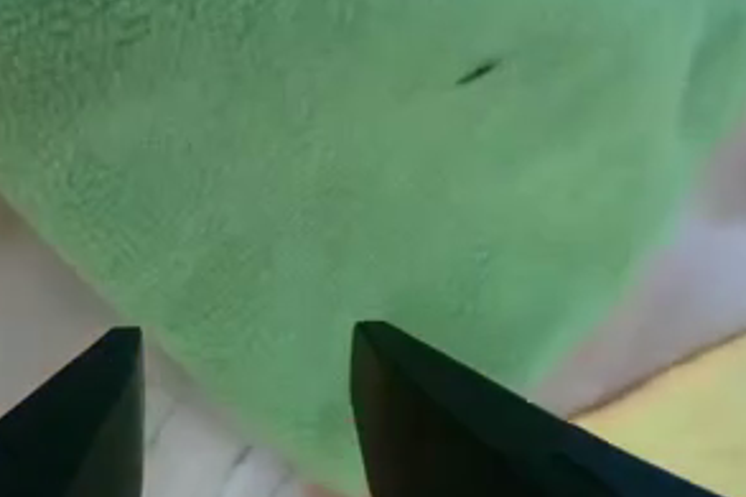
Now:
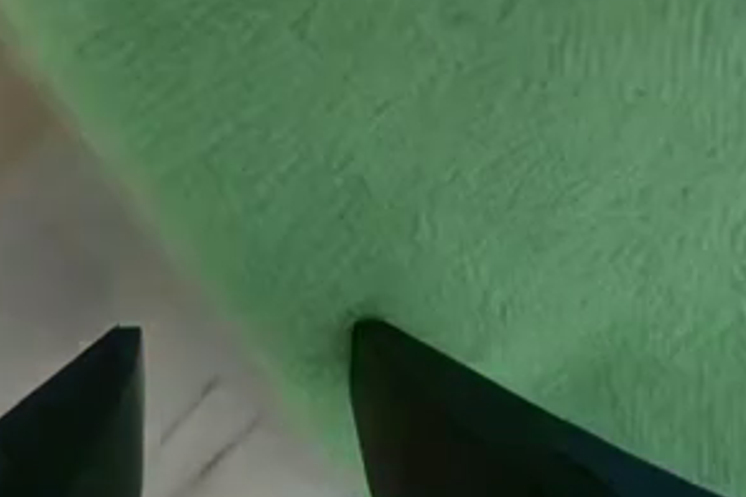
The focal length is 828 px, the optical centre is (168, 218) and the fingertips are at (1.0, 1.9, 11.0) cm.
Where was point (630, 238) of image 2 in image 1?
[401, 230]
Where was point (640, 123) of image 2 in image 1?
[396, 162]
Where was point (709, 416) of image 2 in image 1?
[466, 326]
